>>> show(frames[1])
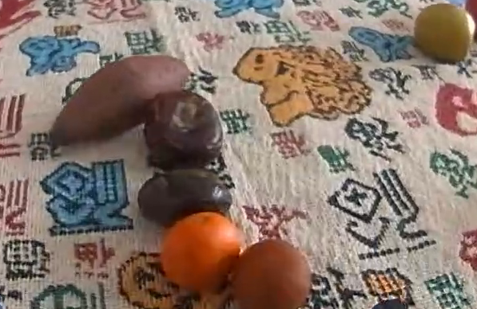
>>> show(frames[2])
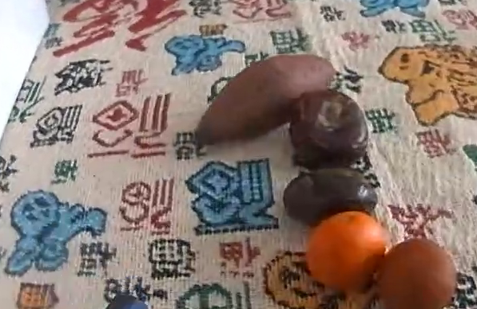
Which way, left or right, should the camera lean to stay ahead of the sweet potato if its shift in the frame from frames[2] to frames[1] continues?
Left.
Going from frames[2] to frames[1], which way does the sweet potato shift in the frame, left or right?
Left.
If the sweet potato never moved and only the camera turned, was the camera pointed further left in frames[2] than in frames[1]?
Yes.
